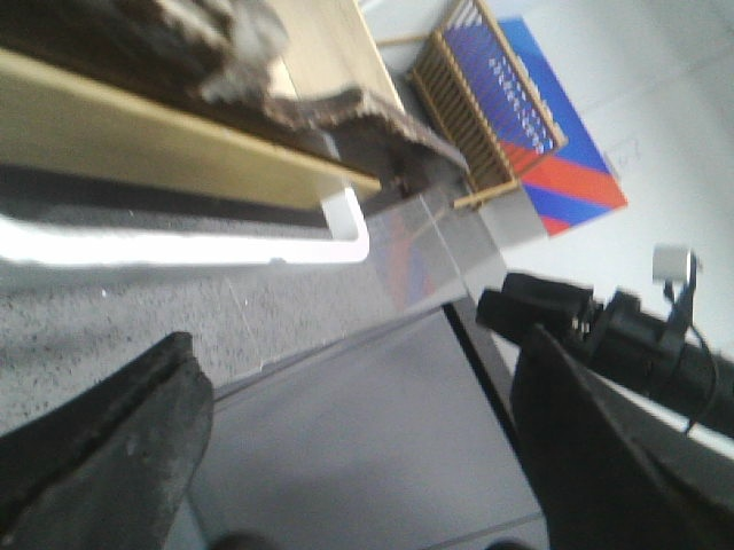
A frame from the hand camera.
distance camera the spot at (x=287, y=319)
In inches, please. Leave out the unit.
17.2
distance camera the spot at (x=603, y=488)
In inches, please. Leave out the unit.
3.2
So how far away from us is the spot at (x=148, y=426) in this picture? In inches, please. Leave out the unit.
3.4
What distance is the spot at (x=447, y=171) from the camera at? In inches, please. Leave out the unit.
10.6
